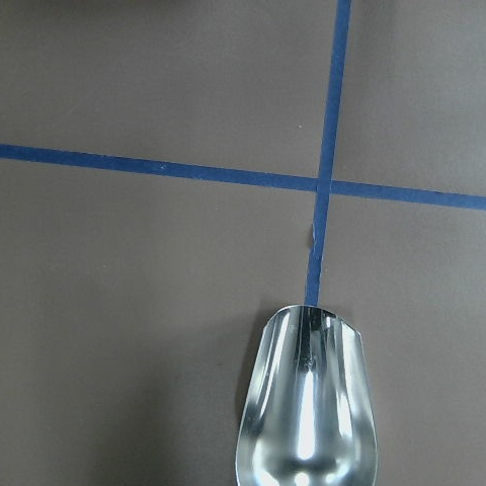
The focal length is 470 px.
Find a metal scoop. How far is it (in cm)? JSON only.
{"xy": [307, 405], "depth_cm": 32.7}
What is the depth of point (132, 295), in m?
0.340
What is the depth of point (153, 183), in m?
0.338
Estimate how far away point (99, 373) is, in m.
0.340
